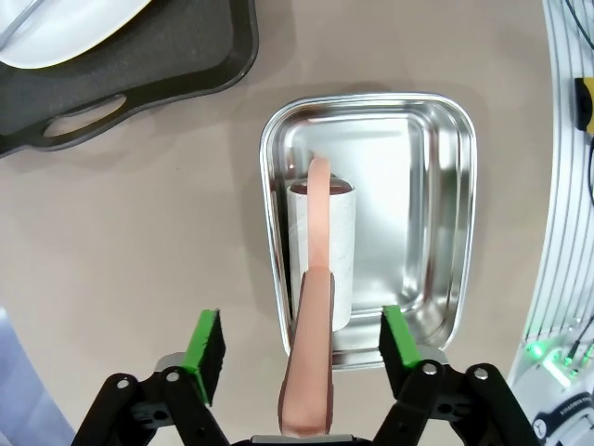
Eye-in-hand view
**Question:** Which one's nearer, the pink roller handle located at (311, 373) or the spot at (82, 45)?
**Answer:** The pink roller handle located at (311, 373).

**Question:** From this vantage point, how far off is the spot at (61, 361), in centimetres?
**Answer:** About 31.0 centimetres.

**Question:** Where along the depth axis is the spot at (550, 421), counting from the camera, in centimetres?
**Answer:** About 38.2 centimetres.

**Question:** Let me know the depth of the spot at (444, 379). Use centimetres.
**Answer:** About 9.2 centimetres.

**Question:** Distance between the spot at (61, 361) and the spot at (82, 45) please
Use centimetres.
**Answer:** About 34.1 centimetres.

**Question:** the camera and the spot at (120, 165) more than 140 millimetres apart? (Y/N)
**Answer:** Y.

